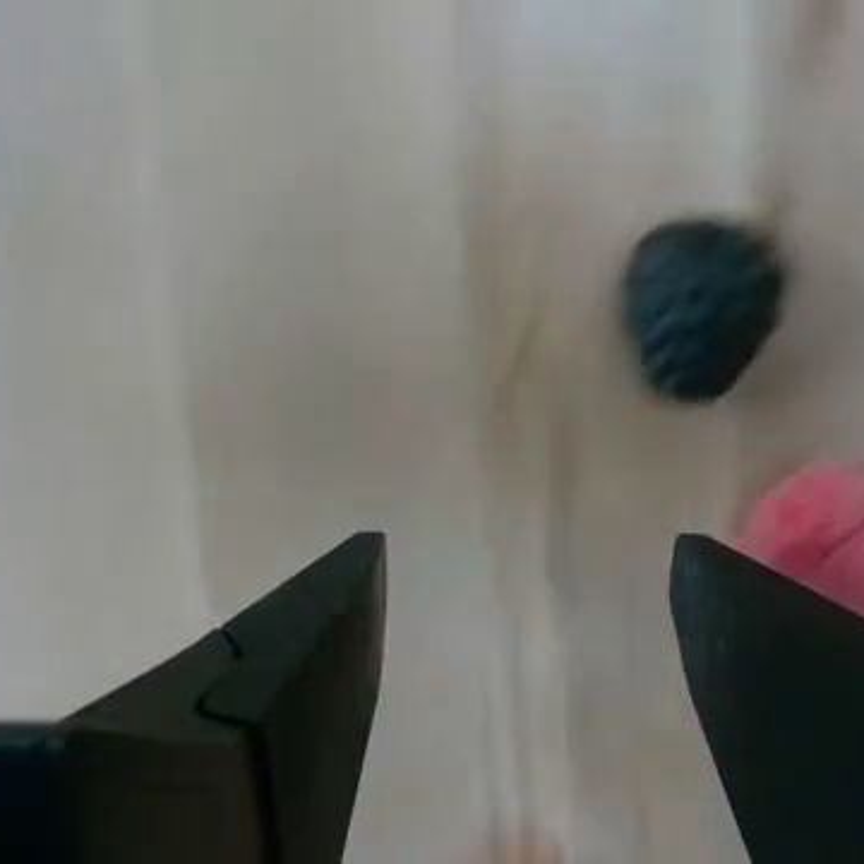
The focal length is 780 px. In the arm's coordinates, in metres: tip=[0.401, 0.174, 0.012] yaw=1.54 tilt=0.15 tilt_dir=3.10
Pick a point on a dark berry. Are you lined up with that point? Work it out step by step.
Dark berry: pixel (706, 308)
Where the gripper would land: (534, 526)
Gap right in the picture ≈ 0.023 m
Gap up in the picture ≈ 0.037 m
Picture right, in the arm's axes = (cos(yaw), sin(yaw)) = (cos(1.54), sin(1.54)) = (0.031, 1.000)
Picture up, in the arm's axes = (-sin(yaw), cos(yaw)) = (-1.000, 0.031)
Move = gap right × picture right + gap up × picture up = 0.023 × (0.031, 1.000) + 0.037 × (-1.000, 0.031) = (-0.036, 0.024) m
Goal = tip + move = (0.401, 0.174) + (-0.036, 0.024) = (0.365, 0.198) m
Distance to move = √((-0.036)² + 0.024²) = 0.043 m
Lined up (within 0.02 m)? 0.043 ≥ 0.02, so no
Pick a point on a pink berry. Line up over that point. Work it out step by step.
Pink berry: pixel (841, 541)
Where the gripper would land: (534, 526)
Gap right in the picture ≈ 0.047 m
Gap up in the picture ≈ 0.001 m
Picture right, in the arm's axes = (cos(yaw), sin(yaw)) = (cos(1.54), sin(1.54)) = (0.031, 1.000)
Picture up, in the arm's axes = (-sin(yaw), cos(yaw)) = (-1.000, 0.031)
Move = gap right × picture right + gap up × picture up = 0.047 × (0.031, 1.000) + 0.001 × (-1.000, 0.031) = (0.000, 0.047) m
Goal = tip + move = (0.401, 0.174) + (0.000, 0.047) = (0.401, 0.221) m
Distance to move = √(0.000² + 0.047²) = 0.047 m
Lined up to begin with (within 0.02 m)? 0.047 ≥ 0.02, so no
